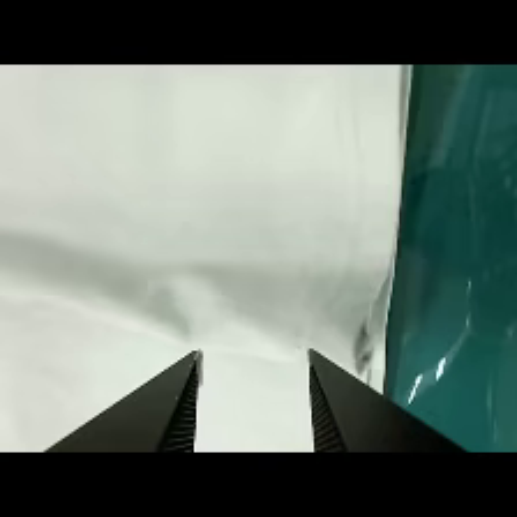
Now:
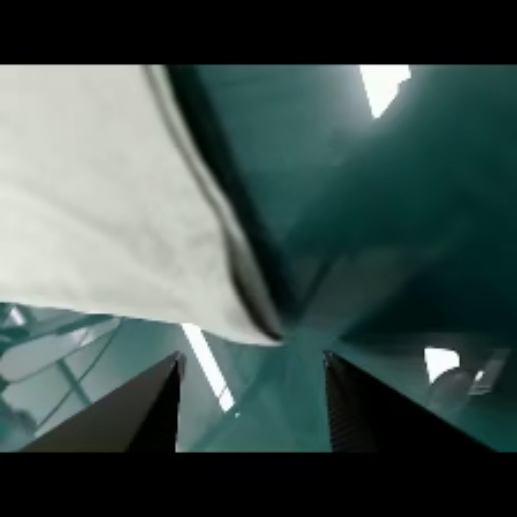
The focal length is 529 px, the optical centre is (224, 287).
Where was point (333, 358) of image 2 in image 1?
on the gripper
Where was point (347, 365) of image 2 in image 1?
on the gripper
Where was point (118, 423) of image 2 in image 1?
on the gripper
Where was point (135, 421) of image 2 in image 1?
on the gripper
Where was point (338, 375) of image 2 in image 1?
on the gripper
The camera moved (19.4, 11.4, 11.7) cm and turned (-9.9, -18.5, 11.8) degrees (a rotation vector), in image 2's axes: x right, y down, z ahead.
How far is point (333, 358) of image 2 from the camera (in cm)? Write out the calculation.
In image 1: it moves with the camera, so can't triangulate
Depth ~ 16.2 cm
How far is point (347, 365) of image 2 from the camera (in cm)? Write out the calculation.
In image 1: it moves with the camera, so can't triangulate
Depth ~ 15.5 cm
